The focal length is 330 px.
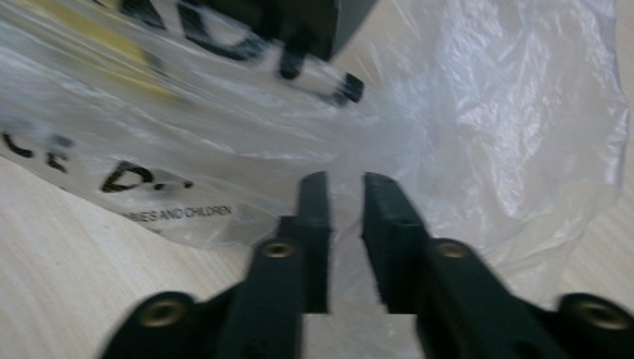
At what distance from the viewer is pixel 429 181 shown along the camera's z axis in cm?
17.0

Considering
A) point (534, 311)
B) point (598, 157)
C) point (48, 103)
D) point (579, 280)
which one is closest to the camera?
point (534, 311)

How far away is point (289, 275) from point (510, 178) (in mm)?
156

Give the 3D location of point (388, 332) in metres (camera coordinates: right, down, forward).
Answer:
(0.031, 0.066, 0.139)

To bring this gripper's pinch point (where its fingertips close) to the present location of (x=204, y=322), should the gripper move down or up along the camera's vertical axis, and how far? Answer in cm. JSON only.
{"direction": "down", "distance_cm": 1.9}

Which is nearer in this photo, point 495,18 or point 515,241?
point 515,241

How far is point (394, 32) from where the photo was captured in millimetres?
187

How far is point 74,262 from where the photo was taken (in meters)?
0.135

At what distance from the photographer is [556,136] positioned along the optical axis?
18.3 centimetres

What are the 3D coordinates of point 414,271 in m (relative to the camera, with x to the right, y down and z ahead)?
(0.023, 0.021, 0.075)

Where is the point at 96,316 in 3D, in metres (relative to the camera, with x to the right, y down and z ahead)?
(-0.089, 0.055, 0.130)

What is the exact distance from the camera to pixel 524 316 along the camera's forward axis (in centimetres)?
5.2

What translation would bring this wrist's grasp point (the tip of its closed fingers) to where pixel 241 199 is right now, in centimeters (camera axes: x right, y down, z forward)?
(-4.0, 0.2, 2.3)

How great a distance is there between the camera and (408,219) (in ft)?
0.250

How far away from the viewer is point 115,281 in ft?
0.442

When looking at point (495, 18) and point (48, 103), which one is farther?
point (495, 18)

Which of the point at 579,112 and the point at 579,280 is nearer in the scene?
the point at 579,280

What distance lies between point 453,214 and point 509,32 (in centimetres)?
12.2

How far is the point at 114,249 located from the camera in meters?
0.138

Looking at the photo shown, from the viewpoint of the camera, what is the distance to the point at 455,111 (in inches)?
7.07

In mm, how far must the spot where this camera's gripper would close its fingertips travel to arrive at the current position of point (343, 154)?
54

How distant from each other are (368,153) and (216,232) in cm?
8.3

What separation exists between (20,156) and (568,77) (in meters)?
0.276

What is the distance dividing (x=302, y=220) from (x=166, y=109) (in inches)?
3.39

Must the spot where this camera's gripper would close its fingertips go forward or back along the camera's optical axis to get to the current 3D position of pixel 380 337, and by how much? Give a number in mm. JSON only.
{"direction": "forward", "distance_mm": 26}

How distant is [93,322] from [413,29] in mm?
215

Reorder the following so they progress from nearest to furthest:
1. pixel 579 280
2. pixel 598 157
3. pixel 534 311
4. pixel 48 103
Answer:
pixel 534 311
pixel 48 103
pixel 579 280
pixel 598 157
